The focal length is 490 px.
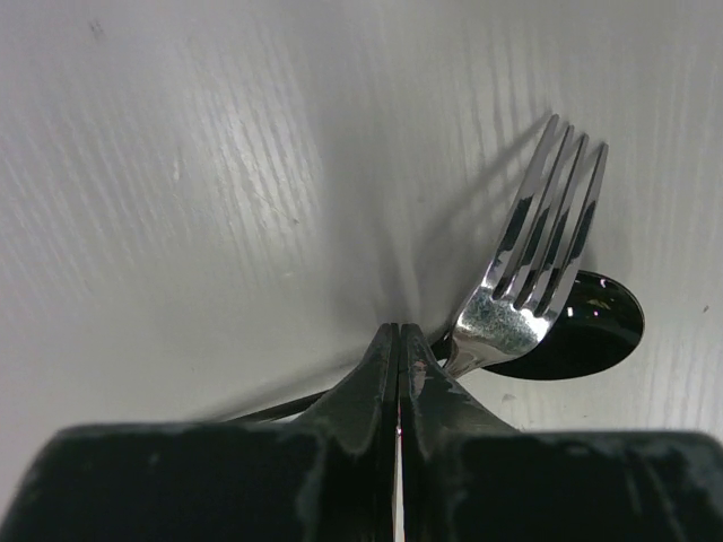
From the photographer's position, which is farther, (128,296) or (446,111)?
(128,296)

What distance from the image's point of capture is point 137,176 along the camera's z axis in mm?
131

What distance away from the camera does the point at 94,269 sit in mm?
143

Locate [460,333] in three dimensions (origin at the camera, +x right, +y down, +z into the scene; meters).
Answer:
(0.028, 0.018, 0.134)

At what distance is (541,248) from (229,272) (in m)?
0.089

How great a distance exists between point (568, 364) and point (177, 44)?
13.3 centimetres

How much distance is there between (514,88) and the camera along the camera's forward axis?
11.9 centimetres

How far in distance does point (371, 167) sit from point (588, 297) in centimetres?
7.0

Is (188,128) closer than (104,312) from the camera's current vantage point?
Yes

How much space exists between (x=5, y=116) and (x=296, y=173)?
2.77 inches

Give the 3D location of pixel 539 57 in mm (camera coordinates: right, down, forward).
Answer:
(44, -52, 116)

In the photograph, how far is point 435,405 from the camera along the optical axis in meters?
0.083

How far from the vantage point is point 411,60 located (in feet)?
0.384

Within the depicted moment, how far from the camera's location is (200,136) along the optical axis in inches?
4.98

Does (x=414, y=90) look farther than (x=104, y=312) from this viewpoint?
No

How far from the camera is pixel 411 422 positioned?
0.077m

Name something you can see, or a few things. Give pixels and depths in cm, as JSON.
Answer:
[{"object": "fork", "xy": [537, 267], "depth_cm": 13.2}, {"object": "spoon bowl", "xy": [593, 333], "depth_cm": 13.3}]

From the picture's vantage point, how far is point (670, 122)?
0.398 ft
